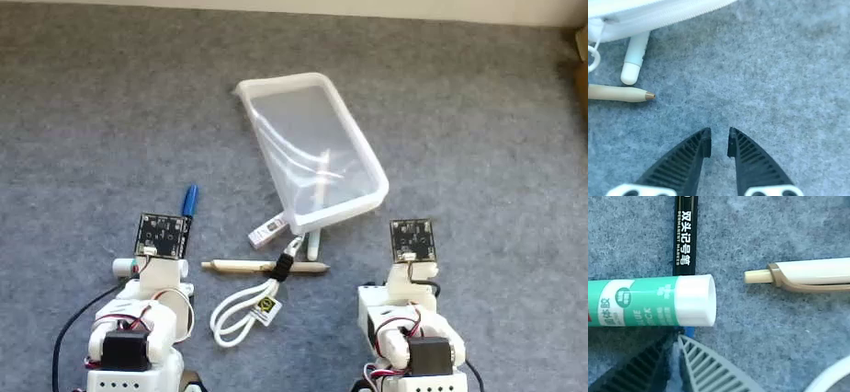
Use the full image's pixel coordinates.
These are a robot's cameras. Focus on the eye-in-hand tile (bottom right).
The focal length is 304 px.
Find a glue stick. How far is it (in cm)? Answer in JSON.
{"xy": [617, 304], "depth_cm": 11.8}
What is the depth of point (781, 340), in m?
0.134
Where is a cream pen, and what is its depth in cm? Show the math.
Position in the image: (832, 275)
Edges: (821, 259), (823, 291)
Span in the image = √((823 − 821)² + (291 − 259)²) = 32 px
Physical span ≈ 1.3 cm
Depth = focal length × physical span ÷ span in the image = 304 × 1.3 ÷ 32 = 12.3 cm
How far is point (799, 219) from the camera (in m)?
0.138
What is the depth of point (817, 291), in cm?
12.9
